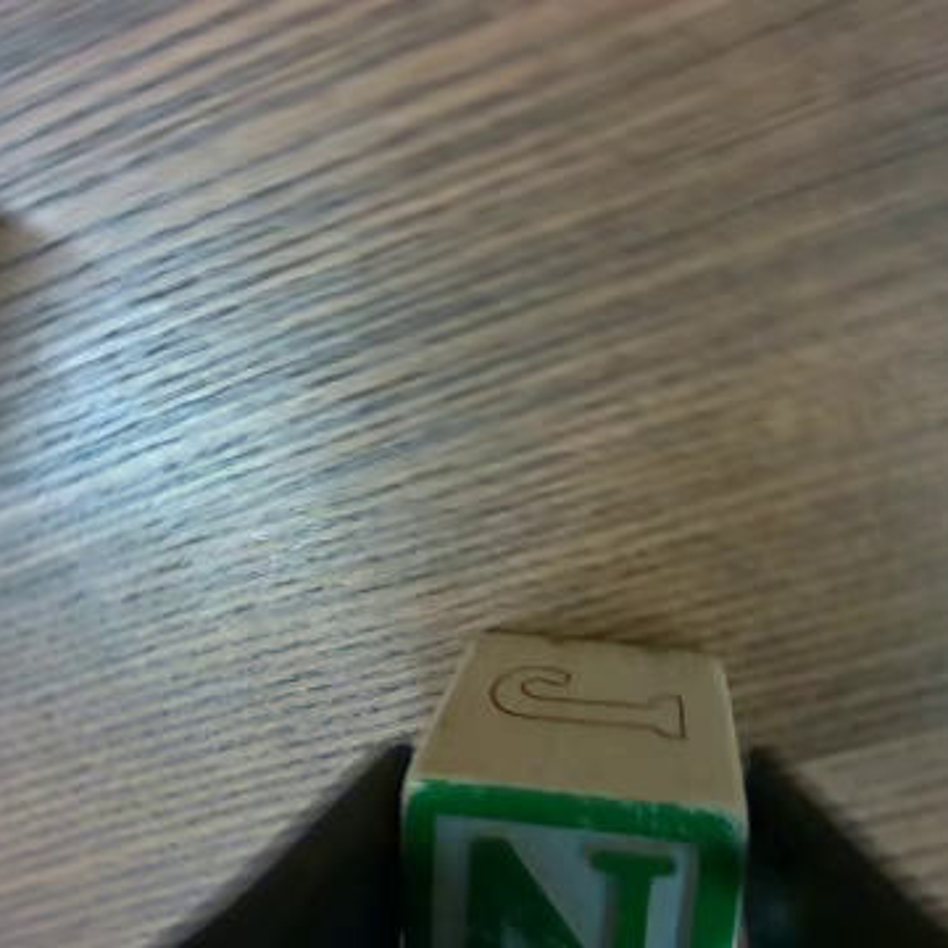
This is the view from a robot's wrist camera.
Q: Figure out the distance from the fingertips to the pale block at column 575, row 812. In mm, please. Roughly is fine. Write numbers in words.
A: twenty-three millimetres
